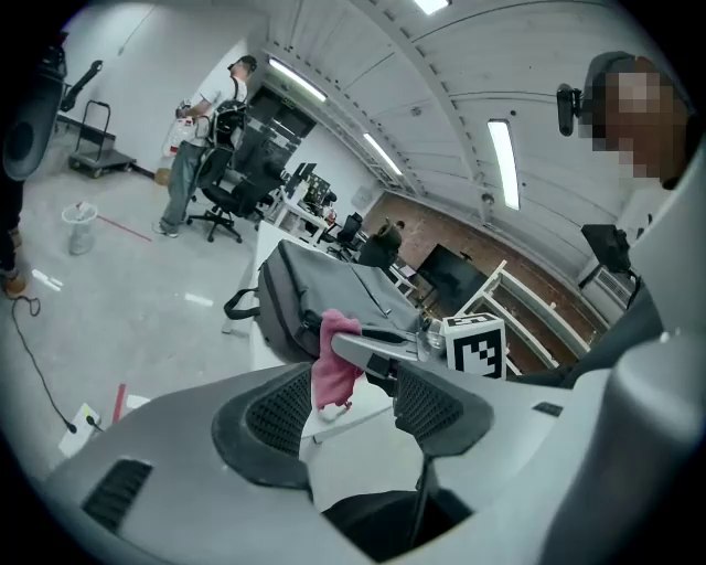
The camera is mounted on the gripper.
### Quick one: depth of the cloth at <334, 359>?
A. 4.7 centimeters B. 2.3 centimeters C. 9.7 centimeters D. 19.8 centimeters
D

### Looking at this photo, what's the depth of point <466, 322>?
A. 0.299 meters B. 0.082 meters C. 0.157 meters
C

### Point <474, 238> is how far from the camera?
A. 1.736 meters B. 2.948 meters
B

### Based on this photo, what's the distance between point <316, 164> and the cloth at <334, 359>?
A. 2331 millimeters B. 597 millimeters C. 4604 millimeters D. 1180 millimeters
A

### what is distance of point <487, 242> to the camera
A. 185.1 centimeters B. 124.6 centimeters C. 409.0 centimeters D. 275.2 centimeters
D

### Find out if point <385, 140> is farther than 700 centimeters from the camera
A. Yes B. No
B

